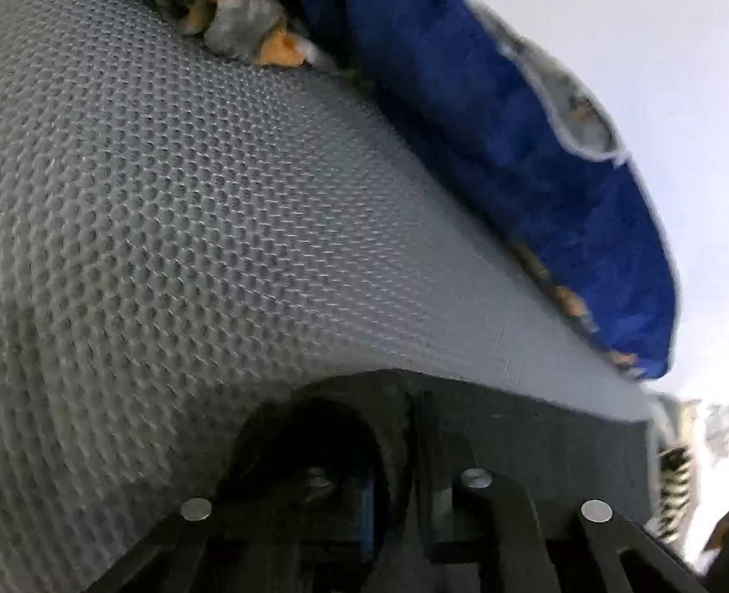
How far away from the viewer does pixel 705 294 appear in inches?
14.79

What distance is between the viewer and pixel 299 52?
0.121 meters

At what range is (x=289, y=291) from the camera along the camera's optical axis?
97 mm

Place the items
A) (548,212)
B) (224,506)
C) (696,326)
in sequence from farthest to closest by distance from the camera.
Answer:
(696,326) > (548,212) > (224,506)

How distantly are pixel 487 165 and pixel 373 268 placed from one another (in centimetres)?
7.1

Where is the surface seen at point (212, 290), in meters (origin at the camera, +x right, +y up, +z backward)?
(-0.034, 0.001, -0.082)

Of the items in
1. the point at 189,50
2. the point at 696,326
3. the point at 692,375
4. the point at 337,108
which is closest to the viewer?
the point at 189,50

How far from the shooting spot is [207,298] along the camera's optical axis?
0.265 ft

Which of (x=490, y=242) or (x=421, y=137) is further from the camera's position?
(x=490, y=242)

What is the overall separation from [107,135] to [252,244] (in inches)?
1.82

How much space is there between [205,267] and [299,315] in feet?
0.089

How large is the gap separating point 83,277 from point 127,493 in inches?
1.61

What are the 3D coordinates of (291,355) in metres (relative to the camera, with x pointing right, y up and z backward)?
(-0.018, -0.014, -0.093)

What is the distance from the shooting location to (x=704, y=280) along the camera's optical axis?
35.3 centimetres

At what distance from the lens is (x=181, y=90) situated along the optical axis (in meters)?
0.087

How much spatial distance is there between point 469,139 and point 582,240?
8.2 cm

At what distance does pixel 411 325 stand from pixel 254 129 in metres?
0.078

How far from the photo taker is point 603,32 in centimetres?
16.2

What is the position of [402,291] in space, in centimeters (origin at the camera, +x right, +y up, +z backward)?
(1.3, 0.2, -12.8)

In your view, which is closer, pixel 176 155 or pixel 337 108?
pixel 176 155

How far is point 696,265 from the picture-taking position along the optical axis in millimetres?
333

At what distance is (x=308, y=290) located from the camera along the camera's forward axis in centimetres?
10.2

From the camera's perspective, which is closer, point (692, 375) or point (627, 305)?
point (627, 305)
